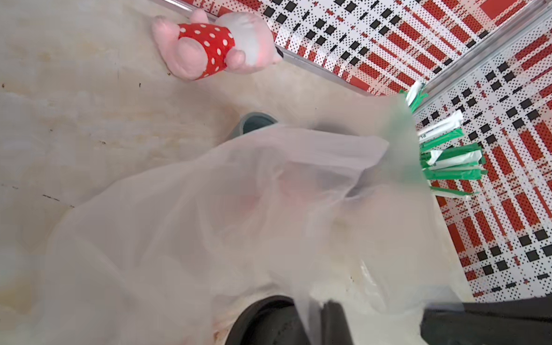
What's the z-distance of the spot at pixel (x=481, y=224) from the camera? approx. 70.1 cm
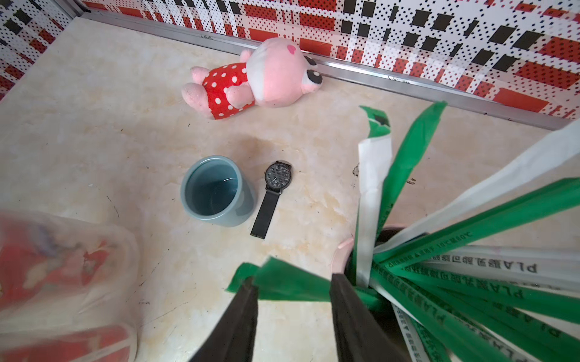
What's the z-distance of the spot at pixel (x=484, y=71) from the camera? approx. 33.0 cm
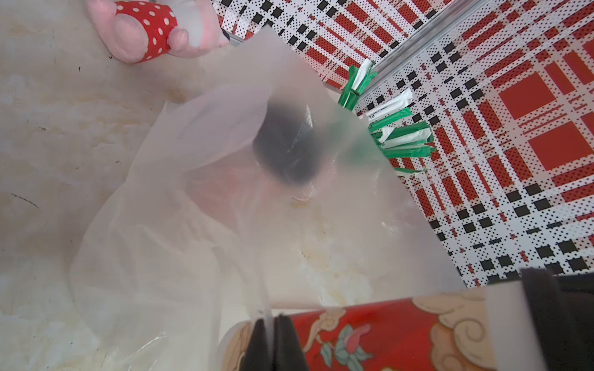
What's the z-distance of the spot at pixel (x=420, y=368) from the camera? approx. 10.6 cm
